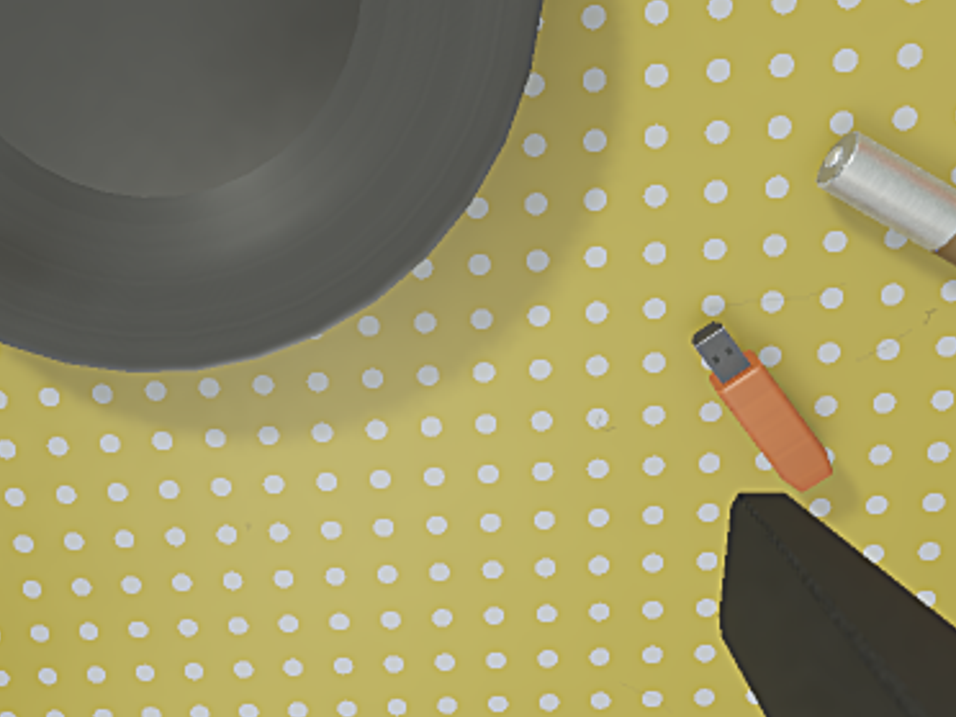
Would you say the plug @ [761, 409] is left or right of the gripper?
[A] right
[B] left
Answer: [A] right
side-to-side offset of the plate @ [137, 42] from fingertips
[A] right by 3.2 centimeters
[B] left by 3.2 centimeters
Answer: [B] left by 3.2 centimeters
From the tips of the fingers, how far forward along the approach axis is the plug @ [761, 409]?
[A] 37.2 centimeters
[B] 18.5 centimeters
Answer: [B] 18.5 centimeters
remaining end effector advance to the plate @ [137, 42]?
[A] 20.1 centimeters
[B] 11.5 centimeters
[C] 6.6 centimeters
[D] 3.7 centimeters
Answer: [A] 20.1 centimeters
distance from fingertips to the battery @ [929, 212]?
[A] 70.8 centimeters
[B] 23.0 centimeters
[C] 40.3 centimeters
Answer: [B] 23.0 centimeters
